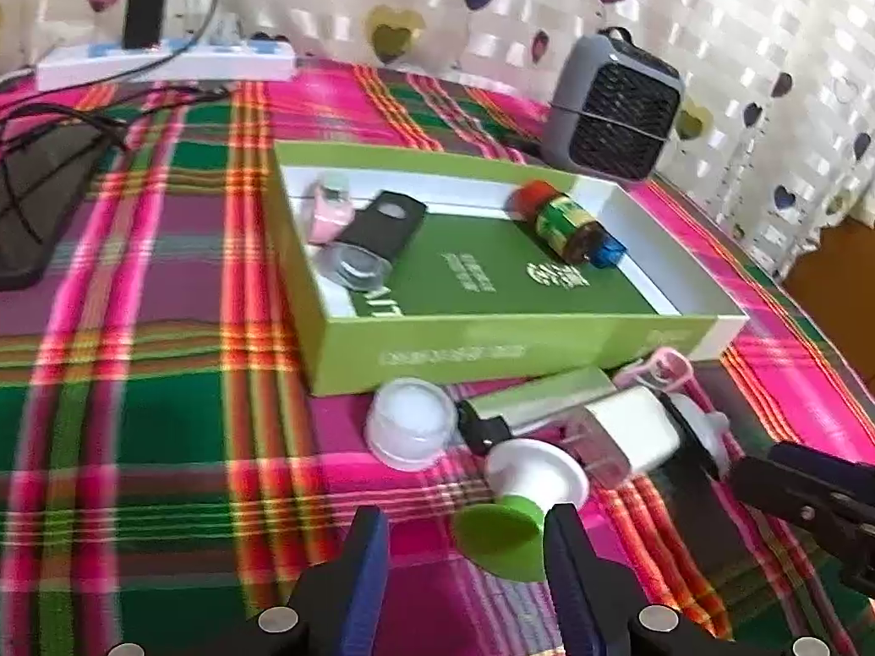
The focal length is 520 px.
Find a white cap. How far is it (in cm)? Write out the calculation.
Location: (412, 415)
Edge pixels: (396, 468), (425, 381)
Span in pixels = √((425 − 396)² + (468 − 381)²) = 92 px
Physical span ≈ 3.0 cm
Depth = focal length × physical span ÷ span in pixels = 520 × 3.0 ÷ 92 = 17.0 cm
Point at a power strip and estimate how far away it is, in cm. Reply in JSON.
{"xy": [253, 60], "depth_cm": 37.7}
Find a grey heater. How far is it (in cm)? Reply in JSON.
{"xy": [615, 106], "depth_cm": 37.1}
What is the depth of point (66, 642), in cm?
9.4
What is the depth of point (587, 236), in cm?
29.0
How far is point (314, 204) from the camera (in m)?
0.227
